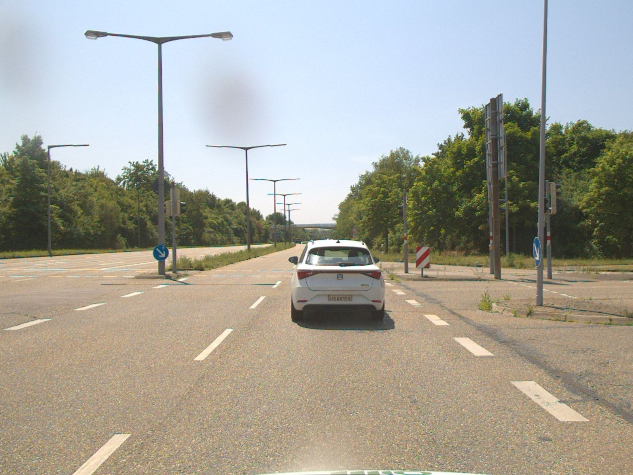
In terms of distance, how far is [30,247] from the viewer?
2347 inches

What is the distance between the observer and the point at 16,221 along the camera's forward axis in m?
57.7

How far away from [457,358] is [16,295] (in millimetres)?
13429

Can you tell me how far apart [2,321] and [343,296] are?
6262mm

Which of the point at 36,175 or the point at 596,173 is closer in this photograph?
the point at 596,173

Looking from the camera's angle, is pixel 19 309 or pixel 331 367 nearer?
pixel 331 367

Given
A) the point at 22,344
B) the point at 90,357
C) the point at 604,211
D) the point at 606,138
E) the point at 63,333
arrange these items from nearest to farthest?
1. the point at 90,357
2. the point at 22,344
3. the point at 63,333
4. the point at 604,211
5. the point at 606,138

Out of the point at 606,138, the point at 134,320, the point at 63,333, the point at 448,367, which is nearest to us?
the point at 448,367

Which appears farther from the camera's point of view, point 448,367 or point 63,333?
point 63,333

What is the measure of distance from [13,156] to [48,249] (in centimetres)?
1931

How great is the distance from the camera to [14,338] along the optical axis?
32.4ft

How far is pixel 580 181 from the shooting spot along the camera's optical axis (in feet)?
156

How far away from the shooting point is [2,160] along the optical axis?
6906 cm

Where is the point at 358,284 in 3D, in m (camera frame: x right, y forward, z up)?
(0.71, 10.72, -0.75)

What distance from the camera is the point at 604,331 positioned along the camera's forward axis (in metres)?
10.0

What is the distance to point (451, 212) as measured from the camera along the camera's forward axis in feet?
161

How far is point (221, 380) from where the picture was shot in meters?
6.94

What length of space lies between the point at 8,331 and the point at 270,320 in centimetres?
433

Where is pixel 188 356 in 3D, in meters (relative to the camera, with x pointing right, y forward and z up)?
(-1.64, 8.28, -1.45)

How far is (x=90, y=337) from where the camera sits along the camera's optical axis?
32.6 ft

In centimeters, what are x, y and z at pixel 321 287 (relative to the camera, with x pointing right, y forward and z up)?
(9, 1071, -80)

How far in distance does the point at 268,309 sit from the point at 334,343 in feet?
15.4

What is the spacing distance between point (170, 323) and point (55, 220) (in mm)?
52920
